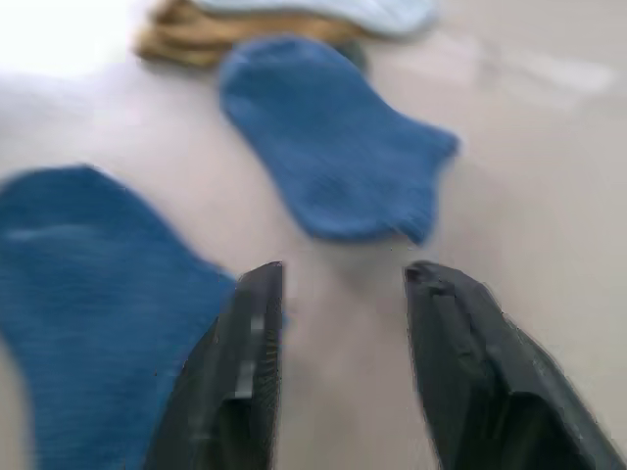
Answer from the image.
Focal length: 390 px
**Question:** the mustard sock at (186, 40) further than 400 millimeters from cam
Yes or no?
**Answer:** no

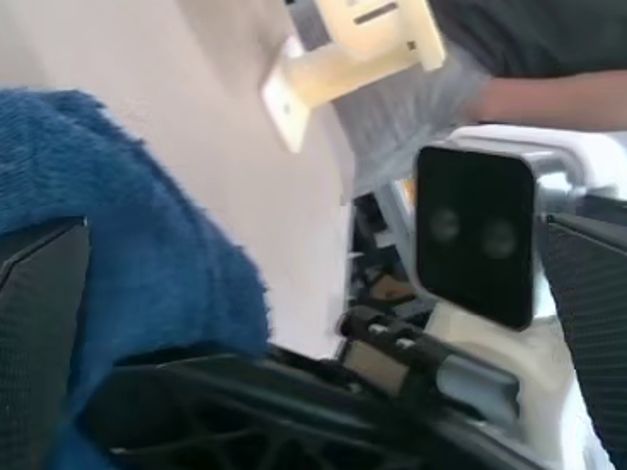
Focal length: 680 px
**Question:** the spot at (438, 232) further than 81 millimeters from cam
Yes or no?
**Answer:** yes

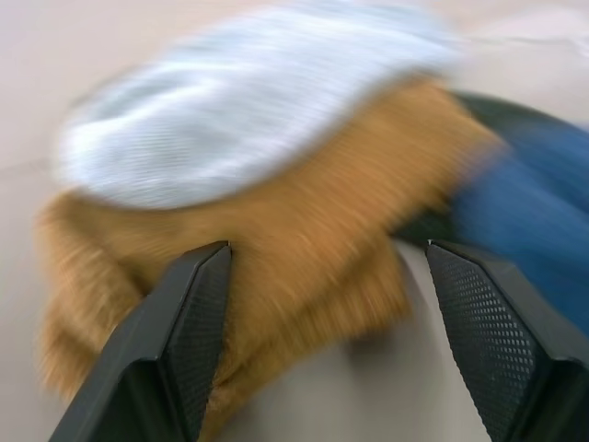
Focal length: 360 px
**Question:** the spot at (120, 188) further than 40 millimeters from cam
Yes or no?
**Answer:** yes

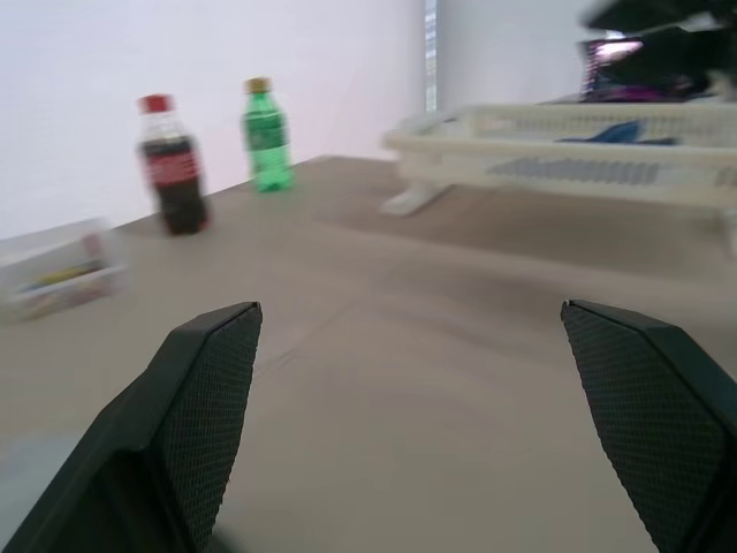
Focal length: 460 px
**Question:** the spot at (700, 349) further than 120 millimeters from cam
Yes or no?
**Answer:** no

